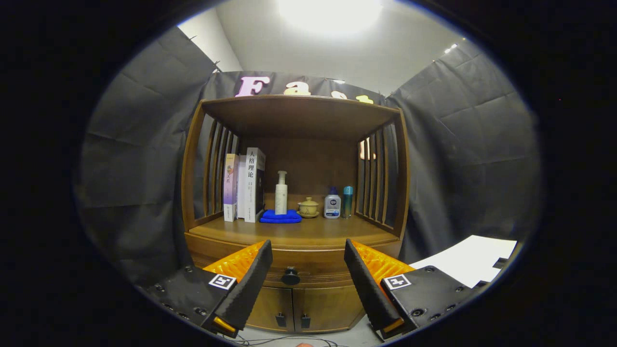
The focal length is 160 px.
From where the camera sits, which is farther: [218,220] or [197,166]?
[197,166]

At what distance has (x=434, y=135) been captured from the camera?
0.823m

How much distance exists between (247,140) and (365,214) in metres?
0.607

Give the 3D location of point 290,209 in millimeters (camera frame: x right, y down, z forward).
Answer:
(-87, 138, 631)

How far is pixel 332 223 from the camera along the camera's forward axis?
507 millimetres

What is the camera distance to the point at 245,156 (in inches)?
19.19

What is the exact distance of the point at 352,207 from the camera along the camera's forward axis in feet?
2.196

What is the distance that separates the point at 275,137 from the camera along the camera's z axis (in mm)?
646

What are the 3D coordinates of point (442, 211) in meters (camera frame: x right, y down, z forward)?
(0.823, 0.228, 0.728)

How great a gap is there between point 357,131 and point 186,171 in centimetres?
55.4

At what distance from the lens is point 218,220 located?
0.422m

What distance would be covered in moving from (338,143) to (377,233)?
1.534 ft

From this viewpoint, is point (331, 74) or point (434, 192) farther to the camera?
point (331, 74)

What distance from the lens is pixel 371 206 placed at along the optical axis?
51.8 centimetres

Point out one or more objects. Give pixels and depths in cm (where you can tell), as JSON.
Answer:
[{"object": "countertop", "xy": [289, 236], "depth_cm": 37.2}, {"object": "folded blue cloth", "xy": [281, 217], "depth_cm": 49.0}, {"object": "white sheet", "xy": [470, 262]}, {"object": "drawer", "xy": [313, 267], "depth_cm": 29.7}]

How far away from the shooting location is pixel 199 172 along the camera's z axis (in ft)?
2.629

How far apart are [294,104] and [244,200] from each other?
360 millimetres

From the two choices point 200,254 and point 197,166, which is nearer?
point 200,254
